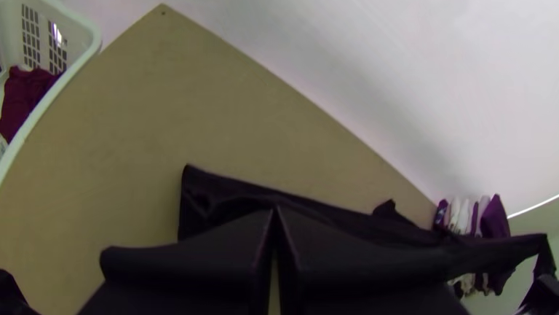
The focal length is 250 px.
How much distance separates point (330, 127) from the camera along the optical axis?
0.521 metres

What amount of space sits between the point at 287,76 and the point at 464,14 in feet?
1.285

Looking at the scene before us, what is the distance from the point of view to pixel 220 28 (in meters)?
0.466

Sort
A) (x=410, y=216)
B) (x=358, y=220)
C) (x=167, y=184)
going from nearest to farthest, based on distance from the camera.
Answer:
(x=167, y=184) → (x=358, y=220) → (x=410, y=216)

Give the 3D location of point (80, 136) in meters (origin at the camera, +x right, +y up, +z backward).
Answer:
(-0.256, 0.024, -0.248)

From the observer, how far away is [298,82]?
52.6cm

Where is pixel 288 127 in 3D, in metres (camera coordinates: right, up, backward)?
(0.017, 0.055, -0.453)

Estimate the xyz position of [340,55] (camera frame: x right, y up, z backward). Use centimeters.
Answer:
(12.2, 20.3, -46.2)

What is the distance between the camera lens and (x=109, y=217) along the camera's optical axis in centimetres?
24.3

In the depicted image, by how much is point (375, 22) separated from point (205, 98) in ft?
1.074

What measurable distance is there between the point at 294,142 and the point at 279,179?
0.269 feet

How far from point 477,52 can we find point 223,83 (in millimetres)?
496

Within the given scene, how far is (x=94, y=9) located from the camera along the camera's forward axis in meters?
0.449

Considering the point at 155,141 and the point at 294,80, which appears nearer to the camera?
the point at 155,141

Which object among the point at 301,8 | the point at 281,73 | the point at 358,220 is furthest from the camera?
the point at 281,73

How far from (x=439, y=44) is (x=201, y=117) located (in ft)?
1.475

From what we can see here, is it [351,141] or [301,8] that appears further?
[351,141]

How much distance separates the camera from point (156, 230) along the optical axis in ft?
0.891

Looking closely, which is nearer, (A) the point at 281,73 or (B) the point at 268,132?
(B) the point at 268,132

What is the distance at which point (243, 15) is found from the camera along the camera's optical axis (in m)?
0.433

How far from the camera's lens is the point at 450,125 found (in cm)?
51.8

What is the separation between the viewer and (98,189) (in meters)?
0.245

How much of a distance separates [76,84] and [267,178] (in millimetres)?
328
